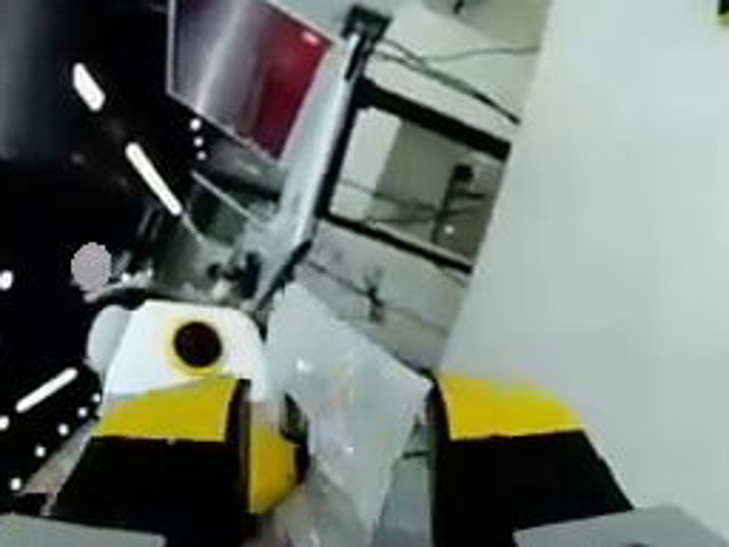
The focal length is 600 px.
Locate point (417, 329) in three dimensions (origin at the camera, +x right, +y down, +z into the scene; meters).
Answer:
(0.171, 0.186, 1.978)

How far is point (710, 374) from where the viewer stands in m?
0.241

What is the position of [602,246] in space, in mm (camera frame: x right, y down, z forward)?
(153, -12, 371)

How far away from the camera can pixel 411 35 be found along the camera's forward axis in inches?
78.47

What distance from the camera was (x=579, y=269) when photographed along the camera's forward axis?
15.40 inches

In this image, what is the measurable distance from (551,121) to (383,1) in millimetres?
4174

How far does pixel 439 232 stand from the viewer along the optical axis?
2.515 metres

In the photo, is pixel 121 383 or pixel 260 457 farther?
pixel 121 383

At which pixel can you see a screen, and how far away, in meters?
(252, 52), 0.710 meters

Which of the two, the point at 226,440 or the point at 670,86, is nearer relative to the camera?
the point at 226,440

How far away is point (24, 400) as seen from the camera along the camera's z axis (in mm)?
5145

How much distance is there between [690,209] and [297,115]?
591mm

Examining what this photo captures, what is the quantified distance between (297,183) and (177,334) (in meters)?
0.414

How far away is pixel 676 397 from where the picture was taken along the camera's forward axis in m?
0.259

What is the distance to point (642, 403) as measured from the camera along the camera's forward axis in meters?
0.282

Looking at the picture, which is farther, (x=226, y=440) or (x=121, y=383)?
(x=121, y=383)

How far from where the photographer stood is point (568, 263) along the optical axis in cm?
40.7

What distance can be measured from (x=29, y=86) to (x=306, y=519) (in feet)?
2.695
